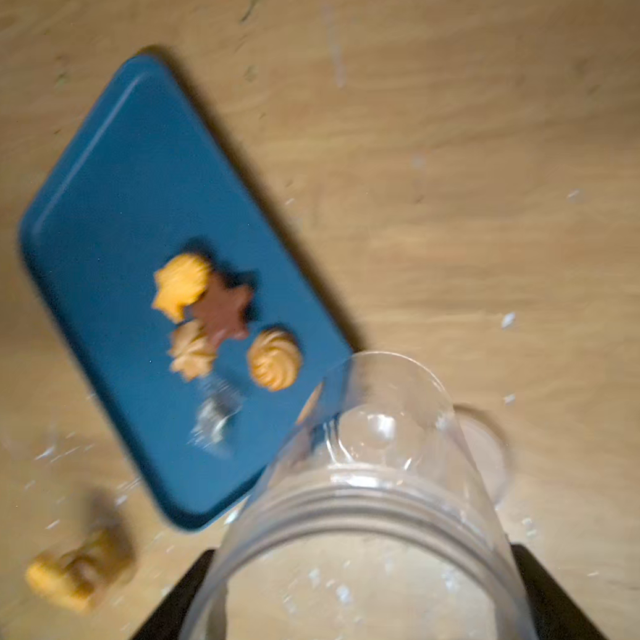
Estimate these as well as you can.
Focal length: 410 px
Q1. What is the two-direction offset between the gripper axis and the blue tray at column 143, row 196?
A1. Left: 17.4cm, then up: 3.1cm

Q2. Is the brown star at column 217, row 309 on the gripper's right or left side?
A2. Left

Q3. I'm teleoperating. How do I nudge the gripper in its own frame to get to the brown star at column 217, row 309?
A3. Left: 10.2cm, then down: 3.3cm, then forward: 21.4cm

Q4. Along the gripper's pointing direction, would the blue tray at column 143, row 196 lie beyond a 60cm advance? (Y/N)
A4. N

